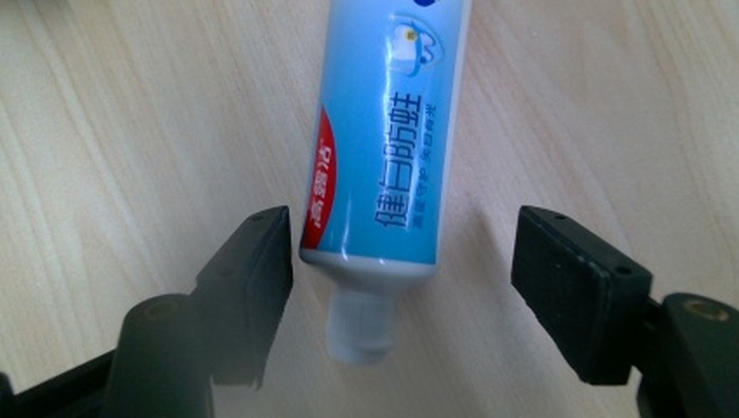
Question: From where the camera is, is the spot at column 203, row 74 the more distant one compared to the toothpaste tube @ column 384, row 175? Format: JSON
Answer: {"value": true}

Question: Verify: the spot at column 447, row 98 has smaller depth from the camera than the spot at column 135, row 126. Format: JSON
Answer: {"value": true}

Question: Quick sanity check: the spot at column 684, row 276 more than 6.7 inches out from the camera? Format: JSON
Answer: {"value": false}

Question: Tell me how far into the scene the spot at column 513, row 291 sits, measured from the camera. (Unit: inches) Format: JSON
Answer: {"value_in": 4.8}

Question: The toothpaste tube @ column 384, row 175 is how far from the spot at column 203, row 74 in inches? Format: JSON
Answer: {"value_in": 3.2}

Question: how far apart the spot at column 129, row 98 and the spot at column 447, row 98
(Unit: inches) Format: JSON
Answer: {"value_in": 4.2}

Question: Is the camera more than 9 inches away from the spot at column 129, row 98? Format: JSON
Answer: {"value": false}

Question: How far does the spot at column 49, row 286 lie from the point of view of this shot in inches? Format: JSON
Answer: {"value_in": 4.9}

